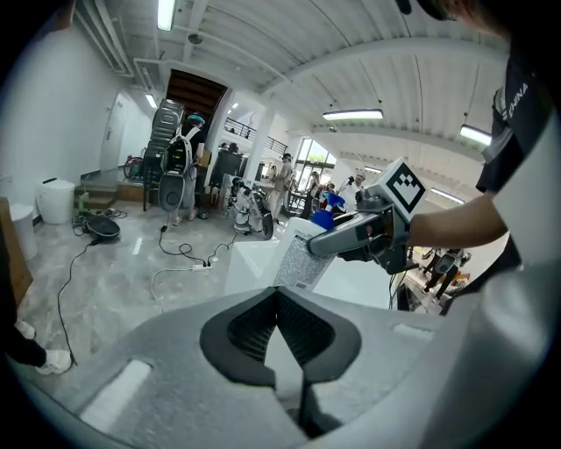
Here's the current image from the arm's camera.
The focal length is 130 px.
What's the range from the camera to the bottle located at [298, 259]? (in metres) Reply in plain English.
0.185 m, roughly.

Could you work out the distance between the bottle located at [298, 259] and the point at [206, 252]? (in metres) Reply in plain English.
Just about 1.481 m.

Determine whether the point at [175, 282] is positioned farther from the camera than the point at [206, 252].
No.

